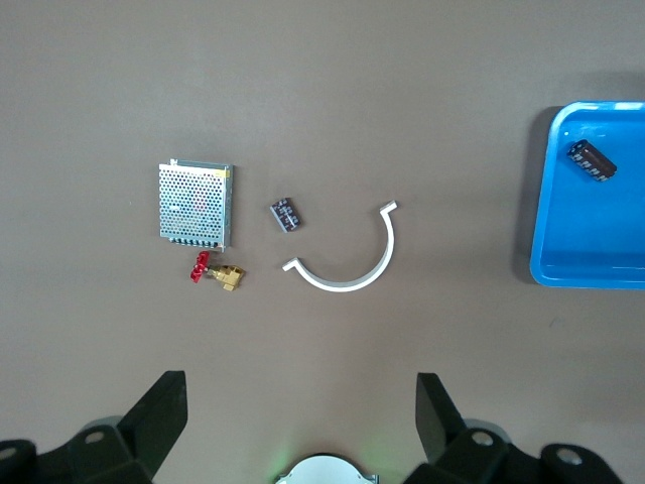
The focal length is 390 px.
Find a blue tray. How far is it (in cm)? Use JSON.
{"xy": [590, 226], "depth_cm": 58.6}
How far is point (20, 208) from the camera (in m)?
0.632
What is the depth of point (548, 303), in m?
0.622
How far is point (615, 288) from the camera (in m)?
0.577
